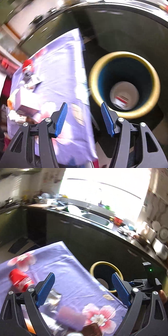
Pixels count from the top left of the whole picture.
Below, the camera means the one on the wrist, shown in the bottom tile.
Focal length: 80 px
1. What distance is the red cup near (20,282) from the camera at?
about 7.8 inches
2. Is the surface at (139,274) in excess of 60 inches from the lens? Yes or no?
no
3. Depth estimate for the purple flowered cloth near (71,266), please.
about 15.4 inches
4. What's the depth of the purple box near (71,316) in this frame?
about 8.3 inches
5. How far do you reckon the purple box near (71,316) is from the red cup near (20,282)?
about 8.5 inches
